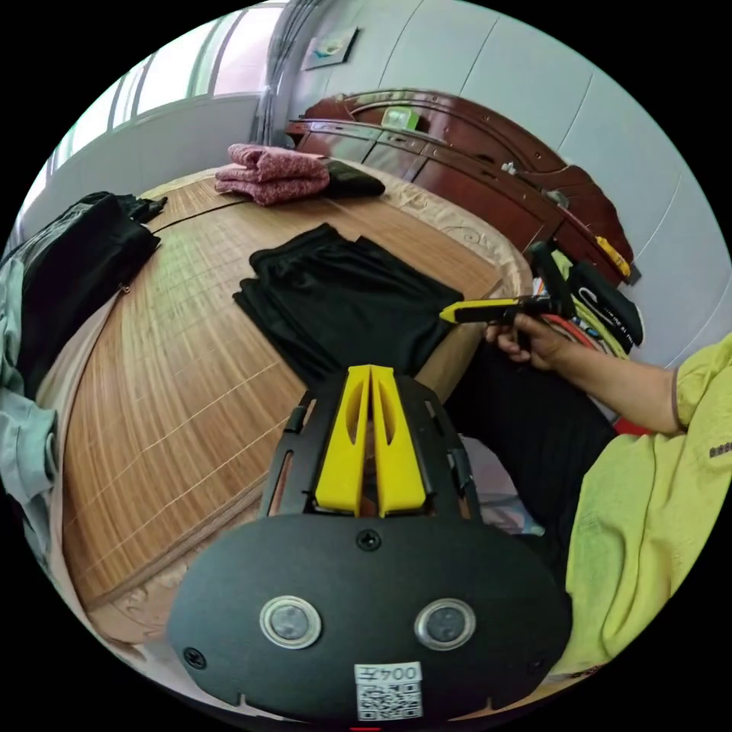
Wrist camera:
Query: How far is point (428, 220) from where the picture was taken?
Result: 696 millimetres
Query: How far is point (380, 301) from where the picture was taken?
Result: 341 millimetres
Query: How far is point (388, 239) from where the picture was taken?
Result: 524 millimetres
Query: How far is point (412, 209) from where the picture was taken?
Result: 717 millimetres
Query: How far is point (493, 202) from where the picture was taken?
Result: 621 millimetres
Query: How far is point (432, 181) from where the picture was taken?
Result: 714 millimetres
